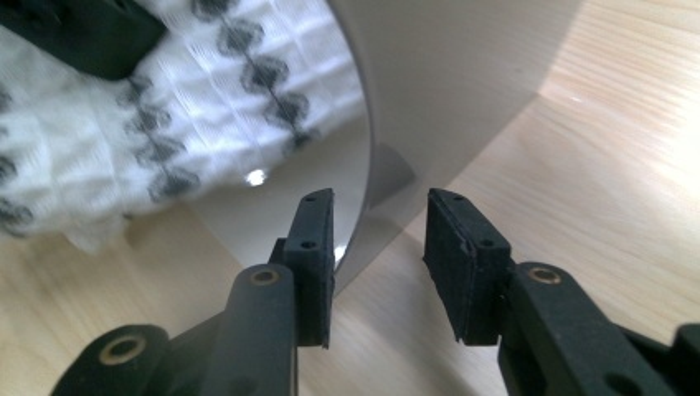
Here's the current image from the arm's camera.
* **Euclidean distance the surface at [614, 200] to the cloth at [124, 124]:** 15 centimetres.
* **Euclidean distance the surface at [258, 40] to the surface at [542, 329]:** 8 centimetres.
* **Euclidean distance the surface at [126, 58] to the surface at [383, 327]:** 10 centimetres.
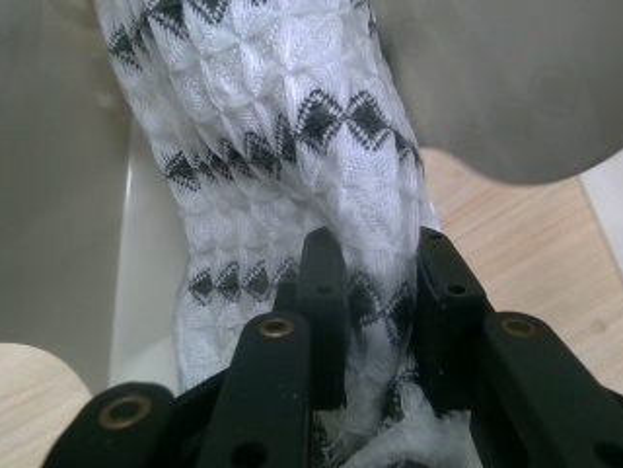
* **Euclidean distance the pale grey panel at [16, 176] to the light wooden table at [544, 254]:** 21 centimetres.
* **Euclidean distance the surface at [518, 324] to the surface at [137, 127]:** 15 centimetres.
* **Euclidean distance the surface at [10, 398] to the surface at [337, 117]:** 15 centimetres.
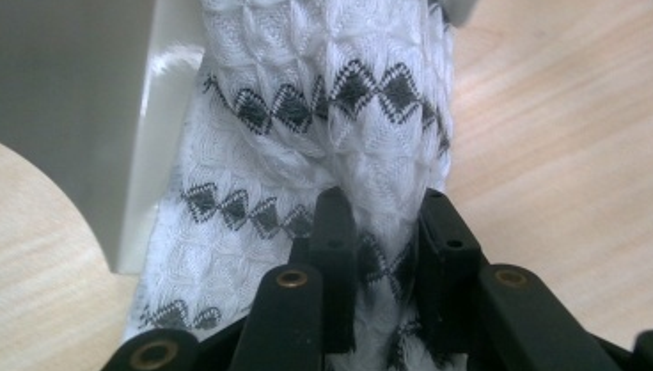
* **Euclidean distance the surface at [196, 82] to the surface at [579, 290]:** 14 centimetres.
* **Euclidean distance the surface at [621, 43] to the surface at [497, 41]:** 5 centimetres.
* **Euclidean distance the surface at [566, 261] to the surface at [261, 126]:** 11 centimetres.
